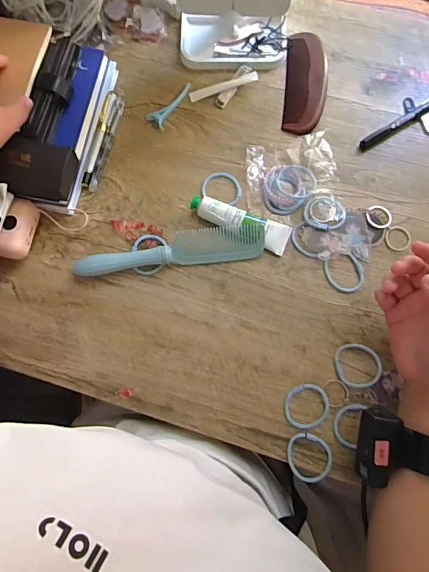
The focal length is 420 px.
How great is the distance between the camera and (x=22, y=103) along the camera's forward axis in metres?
0.455

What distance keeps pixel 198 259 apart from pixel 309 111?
24.0 centimetres

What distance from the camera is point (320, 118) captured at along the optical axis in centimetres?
54.2

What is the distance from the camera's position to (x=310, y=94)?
542mm

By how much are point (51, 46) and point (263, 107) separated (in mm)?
266

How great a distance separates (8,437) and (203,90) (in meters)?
0.473

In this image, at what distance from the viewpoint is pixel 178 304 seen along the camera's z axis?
0.494 metres

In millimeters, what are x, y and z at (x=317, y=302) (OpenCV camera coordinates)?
(119, 20, 491)

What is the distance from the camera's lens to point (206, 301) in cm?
49.4

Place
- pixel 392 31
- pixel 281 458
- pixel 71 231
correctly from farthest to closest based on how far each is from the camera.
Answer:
pixel 392 31
pixel 71 231
pixel 281 458

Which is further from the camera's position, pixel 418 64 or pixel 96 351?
pixel 418 64

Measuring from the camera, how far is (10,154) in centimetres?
45.7

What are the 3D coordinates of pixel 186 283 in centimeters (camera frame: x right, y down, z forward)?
(-3.3, -0.3, 50.0)

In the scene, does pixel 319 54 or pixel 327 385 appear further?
pixel 319 54

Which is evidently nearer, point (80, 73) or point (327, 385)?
point (327, 385)

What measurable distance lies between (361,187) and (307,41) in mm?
212

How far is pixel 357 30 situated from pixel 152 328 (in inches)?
19.04

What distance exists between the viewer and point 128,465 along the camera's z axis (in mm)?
270

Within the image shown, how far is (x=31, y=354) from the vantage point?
48.7 cm

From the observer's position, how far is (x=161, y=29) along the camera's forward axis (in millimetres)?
576

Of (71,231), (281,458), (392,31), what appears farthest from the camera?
(392,31)

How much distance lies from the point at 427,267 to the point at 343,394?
6.30 inches

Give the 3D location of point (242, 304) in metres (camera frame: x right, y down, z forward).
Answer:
(0.032, 0.021, 0.495)
